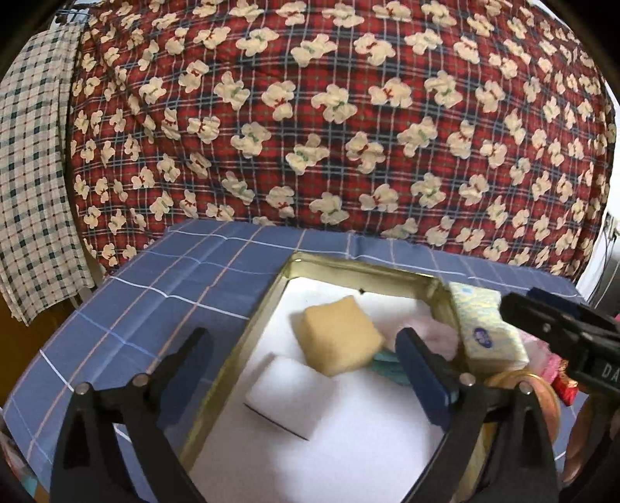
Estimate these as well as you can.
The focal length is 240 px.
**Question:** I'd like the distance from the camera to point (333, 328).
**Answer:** 20.0 cm

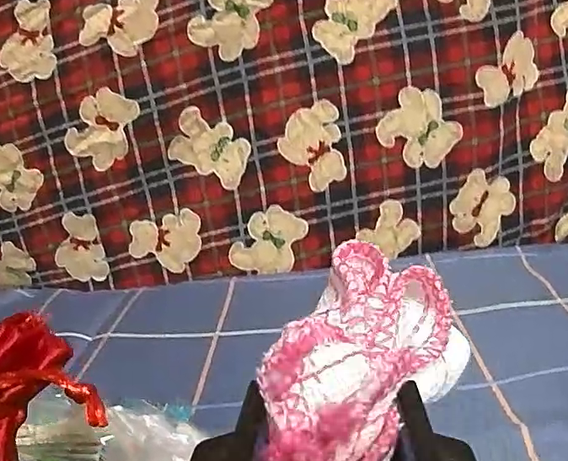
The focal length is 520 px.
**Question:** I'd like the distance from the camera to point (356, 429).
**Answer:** 10.0 cm

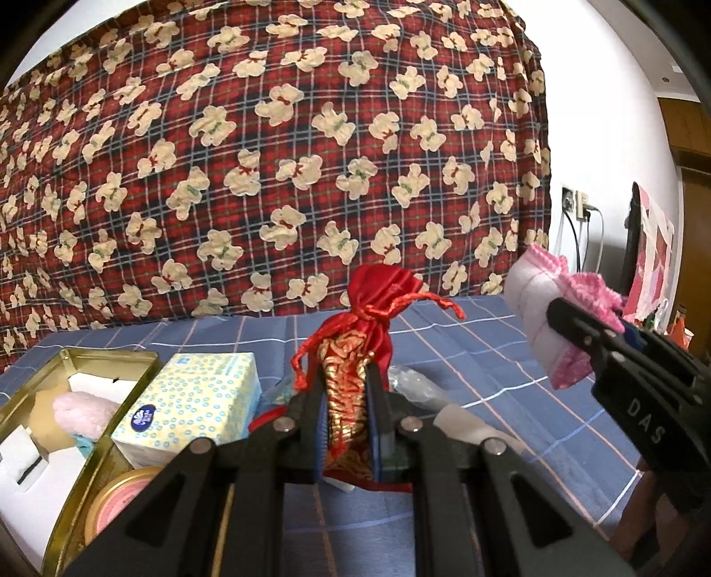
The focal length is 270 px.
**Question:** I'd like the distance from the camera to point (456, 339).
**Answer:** 37.8 cm

